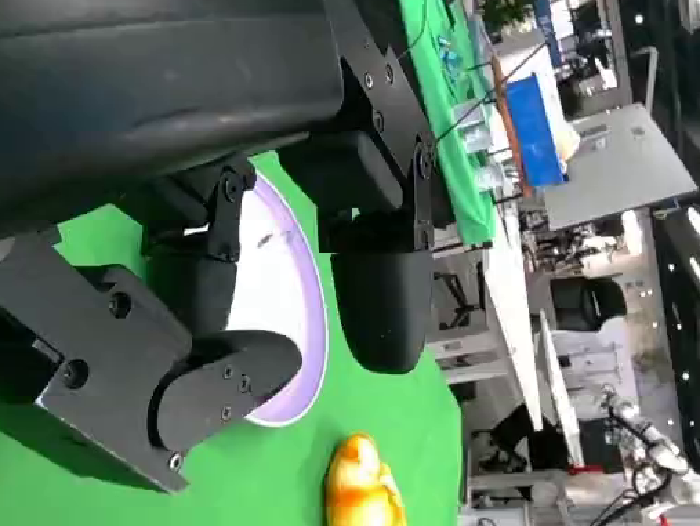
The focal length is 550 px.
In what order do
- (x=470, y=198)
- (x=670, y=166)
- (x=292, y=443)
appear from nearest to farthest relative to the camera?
(x=292, y=443) < (x=470, y=198) < (x=670, y=166)

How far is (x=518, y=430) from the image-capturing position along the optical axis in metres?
3.160

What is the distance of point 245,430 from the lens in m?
0.374

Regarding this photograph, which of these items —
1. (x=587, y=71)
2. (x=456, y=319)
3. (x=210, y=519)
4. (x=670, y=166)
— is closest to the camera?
(x=210, y=519)

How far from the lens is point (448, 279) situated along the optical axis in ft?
11.214

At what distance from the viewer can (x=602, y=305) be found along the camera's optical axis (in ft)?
10.354

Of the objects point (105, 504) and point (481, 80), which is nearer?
point (105, 504)

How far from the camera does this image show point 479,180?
1.112m

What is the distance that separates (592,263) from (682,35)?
1915 mm

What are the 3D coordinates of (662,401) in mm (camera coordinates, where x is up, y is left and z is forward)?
(-1117, -2512, 4323)

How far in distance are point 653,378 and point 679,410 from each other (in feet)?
1.109

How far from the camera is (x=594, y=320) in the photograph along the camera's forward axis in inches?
120.47

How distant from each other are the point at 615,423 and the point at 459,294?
1.178m

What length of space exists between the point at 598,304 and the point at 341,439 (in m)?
3.033

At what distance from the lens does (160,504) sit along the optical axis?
29.2cm

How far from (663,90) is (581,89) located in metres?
0.716

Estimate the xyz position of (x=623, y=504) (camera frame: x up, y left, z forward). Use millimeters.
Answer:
(-1071, -1205, 2363)

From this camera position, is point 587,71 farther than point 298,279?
Yes

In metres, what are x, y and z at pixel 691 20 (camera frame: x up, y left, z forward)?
(1.844, -2.573, 4.049)

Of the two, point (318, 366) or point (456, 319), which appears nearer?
point (318, 366)

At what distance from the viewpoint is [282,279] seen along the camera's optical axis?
1.515 ft

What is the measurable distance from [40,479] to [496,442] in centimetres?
330.2

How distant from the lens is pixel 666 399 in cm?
430.7
